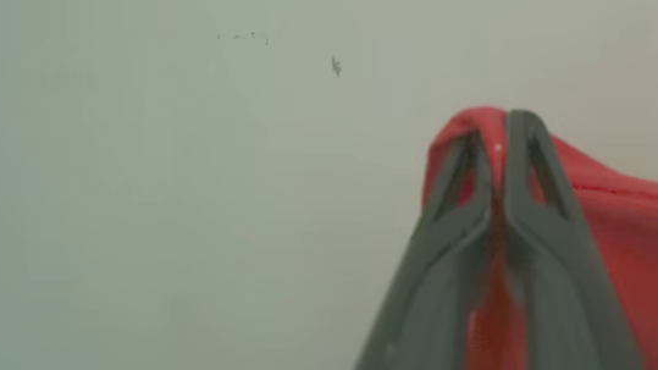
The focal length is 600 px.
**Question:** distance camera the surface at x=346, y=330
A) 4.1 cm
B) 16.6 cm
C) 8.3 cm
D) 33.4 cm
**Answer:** D)

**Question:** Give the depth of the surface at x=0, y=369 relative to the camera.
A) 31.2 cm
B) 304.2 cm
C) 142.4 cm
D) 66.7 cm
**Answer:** A)

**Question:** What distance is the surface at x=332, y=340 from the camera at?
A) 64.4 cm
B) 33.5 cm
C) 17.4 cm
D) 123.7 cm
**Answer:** B)

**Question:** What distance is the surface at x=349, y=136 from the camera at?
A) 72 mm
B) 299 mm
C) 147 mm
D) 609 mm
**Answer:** B)

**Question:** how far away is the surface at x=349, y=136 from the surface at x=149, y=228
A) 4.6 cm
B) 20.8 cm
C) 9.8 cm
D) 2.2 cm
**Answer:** C)

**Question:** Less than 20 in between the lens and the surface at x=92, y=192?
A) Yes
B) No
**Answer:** A)

